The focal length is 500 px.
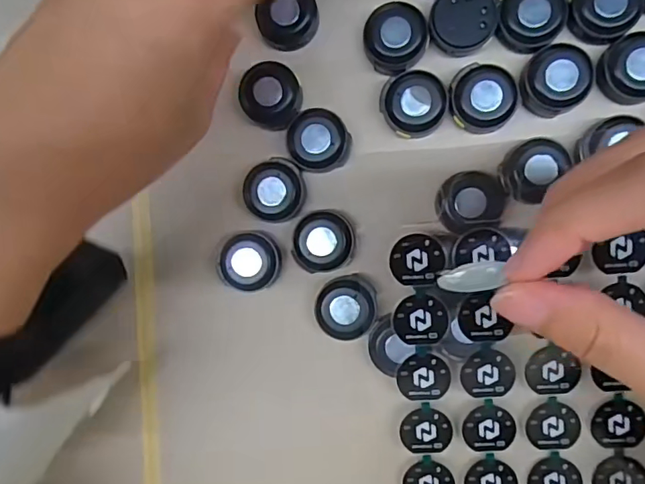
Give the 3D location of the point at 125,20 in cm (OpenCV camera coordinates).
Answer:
(-5.8, -6.5, 14.7)

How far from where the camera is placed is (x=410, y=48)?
23.1 centimetres

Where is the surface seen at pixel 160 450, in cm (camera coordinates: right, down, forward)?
(-8.4, 10.8, 26.0)

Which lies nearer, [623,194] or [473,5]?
[623,194]

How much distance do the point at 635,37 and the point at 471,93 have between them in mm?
74

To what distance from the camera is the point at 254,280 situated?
0.240m

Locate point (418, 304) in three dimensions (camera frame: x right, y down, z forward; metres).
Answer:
(0.044, 0.028, 0.228)

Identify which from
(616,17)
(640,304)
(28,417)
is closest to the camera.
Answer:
(640,304)

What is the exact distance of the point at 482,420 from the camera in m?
0.234

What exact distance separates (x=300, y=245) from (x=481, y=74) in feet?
0.372

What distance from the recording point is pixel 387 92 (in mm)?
231

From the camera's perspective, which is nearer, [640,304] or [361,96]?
[640,304]

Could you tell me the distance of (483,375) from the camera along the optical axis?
22.9 cm

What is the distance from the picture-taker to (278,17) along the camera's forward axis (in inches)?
9.23

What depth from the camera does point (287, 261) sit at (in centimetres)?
24.9

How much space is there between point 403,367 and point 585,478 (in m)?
0.099

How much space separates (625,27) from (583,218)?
143 millimetres

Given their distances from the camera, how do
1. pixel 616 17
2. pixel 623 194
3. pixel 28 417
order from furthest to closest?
1. pixel 616 17
2. pixel 28 417
3. pixel 623 194

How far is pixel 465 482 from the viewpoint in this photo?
0.239 m

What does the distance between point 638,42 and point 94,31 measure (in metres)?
0.218

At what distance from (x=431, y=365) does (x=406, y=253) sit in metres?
0.053

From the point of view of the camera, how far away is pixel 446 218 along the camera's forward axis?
0.230 m
